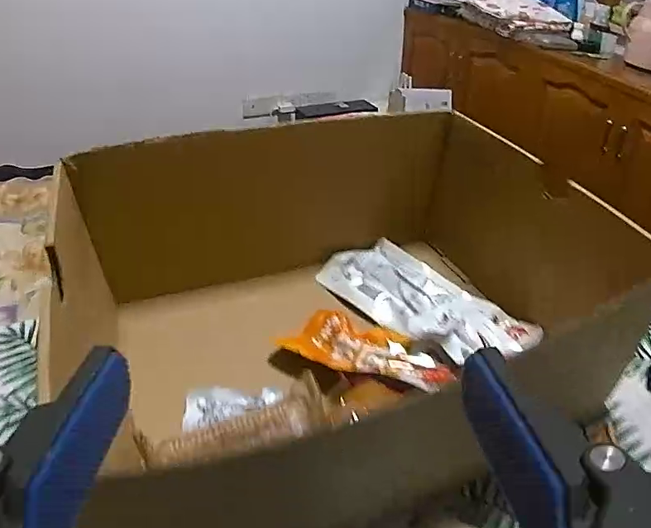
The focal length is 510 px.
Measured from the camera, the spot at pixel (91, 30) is 1.56m away.
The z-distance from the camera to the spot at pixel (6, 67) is 1.47m.
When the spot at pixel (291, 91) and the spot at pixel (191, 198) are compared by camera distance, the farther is the spot at pixel (291, 91).
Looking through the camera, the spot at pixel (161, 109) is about 1.86m away.
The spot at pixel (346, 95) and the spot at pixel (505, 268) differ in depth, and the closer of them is the spot at pixel (505, 268).
